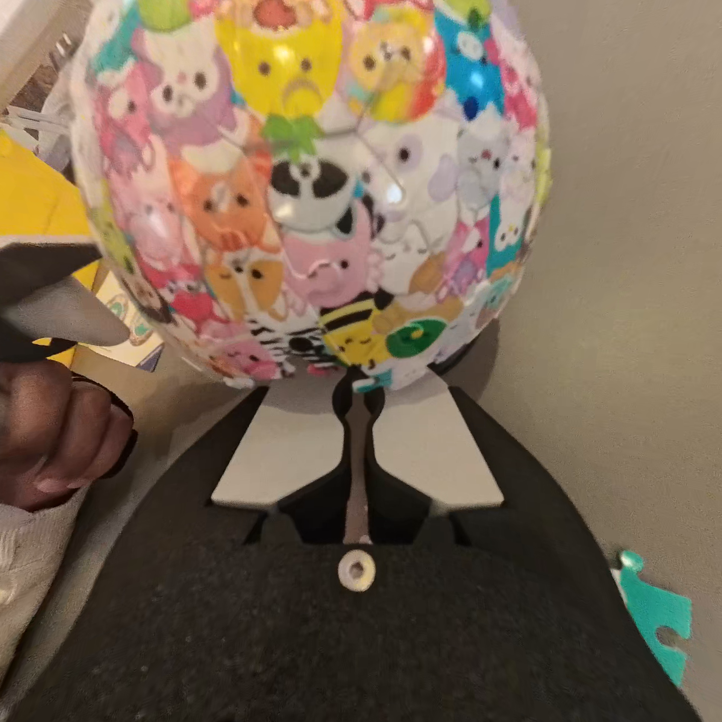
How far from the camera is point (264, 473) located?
0.069 meters

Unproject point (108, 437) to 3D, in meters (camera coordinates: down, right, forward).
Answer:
(0.044, -0.144, 0.173)

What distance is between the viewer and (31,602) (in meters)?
0.207

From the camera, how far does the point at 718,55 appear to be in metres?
0.127

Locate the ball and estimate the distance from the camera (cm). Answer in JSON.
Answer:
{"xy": [312, 195], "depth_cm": 4.6}

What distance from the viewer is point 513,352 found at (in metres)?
0.132

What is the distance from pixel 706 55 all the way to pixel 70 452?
34.7 centimetres

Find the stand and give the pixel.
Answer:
[452,363]

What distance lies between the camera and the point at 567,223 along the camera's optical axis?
136 millimetres

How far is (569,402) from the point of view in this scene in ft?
0.386

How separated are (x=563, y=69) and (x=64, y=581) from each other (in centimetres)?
45.7

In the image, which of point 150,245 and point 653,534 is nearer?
point 150,245

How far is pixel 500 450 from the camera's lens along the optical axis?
0.075 metres

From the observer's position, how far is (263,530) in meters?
0.058

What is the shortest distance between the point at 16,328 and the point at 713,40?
32.8 centimetres

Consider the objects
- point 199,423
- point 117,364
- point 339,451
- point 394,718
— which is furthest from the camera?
point 117,364

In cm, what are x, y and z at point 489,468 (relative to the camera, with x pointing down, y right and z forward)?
(2.5, 3.0, 7.0)

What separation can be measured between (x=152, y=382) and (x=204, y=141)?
251 mm

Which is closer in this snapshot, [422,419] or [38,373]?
[422,419]
